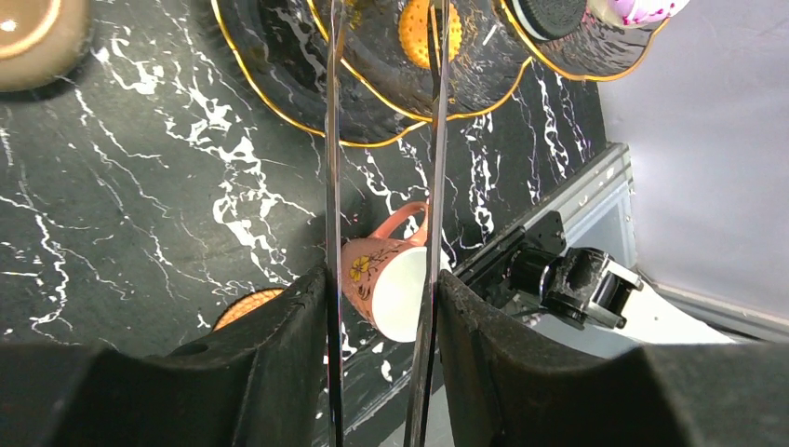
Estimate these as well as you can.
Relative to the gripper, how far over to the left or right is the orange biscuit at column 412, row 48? right 19 millimeters
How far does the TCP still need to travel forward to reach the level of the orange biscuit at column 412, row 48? around 179 millimeters
